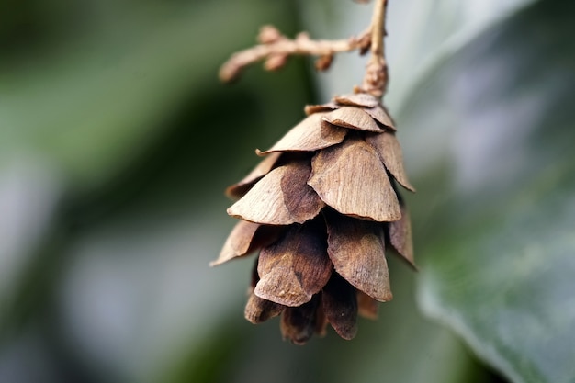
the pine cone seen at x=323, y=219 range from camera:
6cm.
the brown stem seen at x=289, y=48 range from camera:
8cm.
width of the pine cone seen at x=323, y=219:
2cm.
